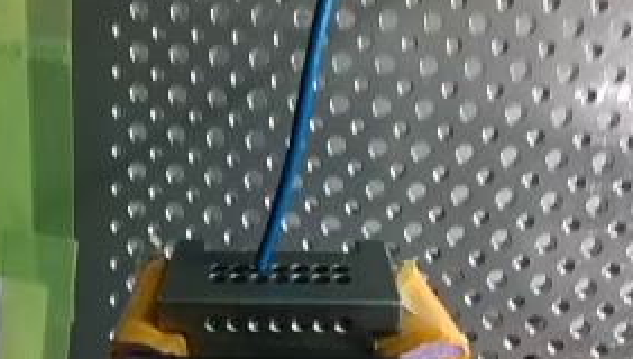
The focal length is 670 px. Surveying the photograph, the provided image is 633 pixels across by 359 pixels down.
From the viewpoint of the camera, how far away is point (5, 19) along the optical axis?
1.086ft

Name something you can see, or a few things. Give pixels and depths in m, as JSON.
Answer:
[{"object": "small dark grey block connector", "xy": [277, 277], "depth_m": 0.122}]

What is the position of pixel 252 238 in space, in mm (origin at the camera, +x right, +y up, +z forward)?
(-32, -30, 338)

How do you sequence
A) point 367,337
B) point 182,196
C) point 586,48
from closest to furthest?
point 367,337, point 586,48, point 182,196

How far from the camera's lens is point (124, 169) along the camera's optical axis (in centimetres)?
33.8

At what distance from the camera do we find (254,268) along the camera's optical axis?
123mm

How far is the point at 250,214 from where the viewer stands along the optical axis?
33.7cm

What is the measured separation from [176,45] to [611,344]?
0.827 feet

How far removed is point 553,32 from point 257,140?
14.3 cm

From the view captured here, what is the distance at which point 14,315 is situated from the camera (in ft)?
1.164

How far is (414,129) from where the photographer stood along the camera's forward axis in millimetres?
323

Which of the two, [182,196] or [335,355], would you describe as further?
[182,196]

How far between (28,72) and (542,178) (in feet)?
0.838

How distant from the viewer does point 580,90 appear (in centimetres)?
31.5

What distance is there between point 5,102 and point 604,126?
0.290 m

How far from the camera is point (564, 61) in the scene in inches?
12.32

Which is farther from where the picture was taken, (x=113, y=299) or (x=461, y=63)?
(x=113, y=299)

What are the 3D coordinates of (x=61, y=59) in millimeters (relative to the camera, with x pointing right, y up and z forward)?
(-127, 60, 332)
